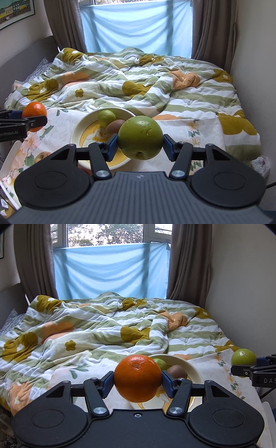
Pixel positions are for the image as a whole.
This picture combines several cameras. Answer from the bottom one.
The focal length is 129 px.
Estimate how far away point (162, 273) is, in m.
1.28
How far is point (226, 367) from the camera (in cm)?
35.8
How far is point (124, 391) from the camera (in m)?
0.12
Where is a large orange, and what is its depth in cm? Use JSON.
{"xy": [138, 378], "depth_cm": 11.8}
